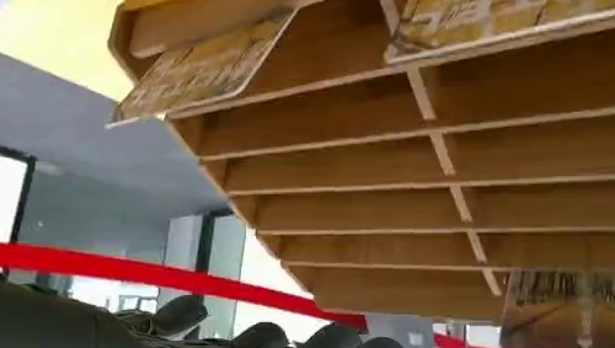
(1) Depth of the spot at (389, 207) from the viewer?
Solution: around 8.7 in
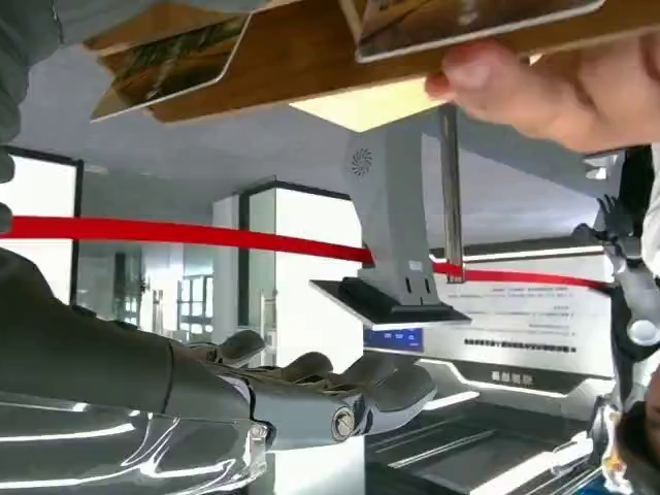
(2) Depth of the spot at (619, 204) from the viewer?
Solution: around 64.6 in
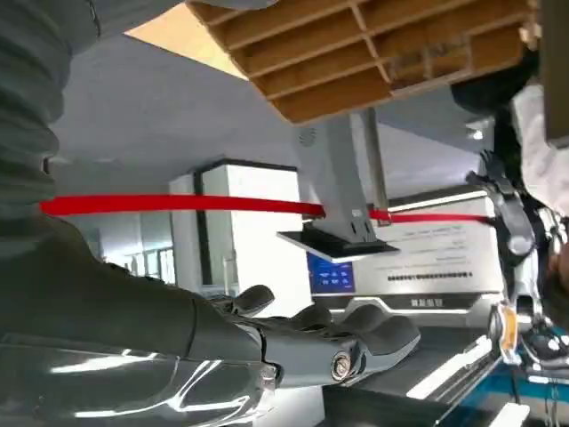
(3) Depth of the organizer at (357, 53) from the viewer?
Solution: around 11.5 in
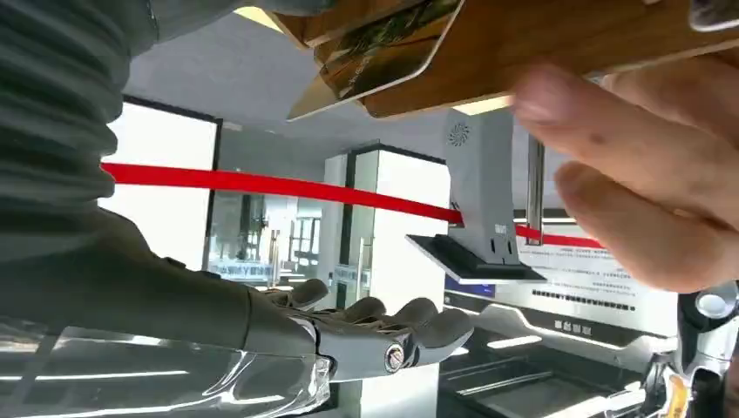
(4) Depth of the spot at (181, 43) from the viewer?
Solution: around 78.5 in
